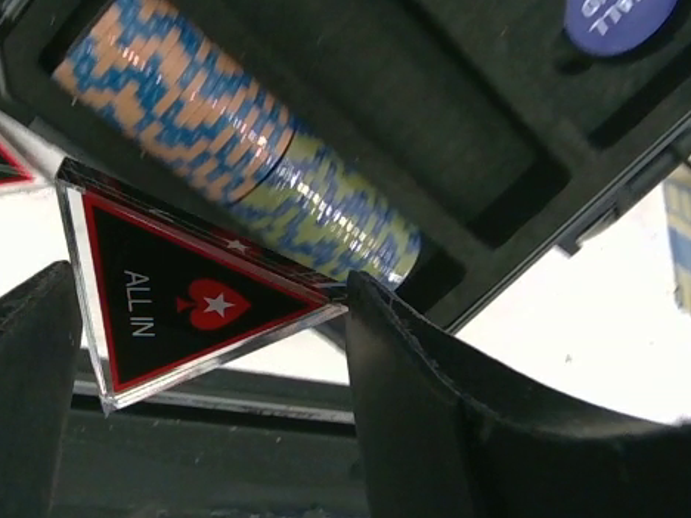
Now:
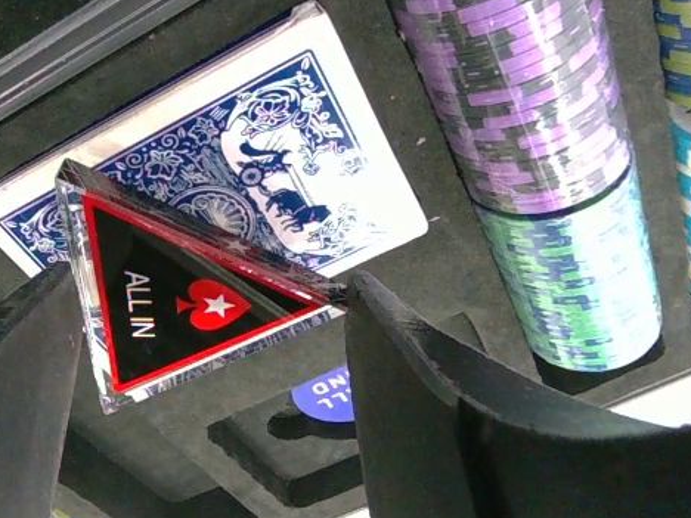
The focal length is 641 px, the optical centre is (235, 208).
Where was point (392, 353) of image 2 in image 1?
on the gripper
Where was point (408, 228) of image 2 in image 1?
out of view
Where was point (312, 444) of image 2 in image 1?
[598, 78]
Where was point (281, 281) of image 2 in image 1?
moved
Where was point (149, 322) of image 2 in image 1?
moved
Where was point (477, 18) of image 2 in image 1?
out of view
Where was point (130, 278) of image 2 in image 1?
moved
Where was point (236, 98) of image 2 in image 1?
out of view
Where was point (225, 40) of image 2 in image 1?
out of view
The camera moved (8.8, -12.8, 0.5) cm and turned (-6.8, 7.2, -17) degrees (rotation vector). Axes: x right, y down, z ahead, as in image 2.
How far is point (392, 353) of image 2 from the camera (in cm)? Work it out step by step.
In image 1: it moves with the camera, so can't triangulate
Depth: about 9.8 cm
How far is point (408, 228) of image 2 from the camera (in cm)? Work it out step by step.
In image 1: out of view, so can't triangulate
Depth: about 15.9 cm
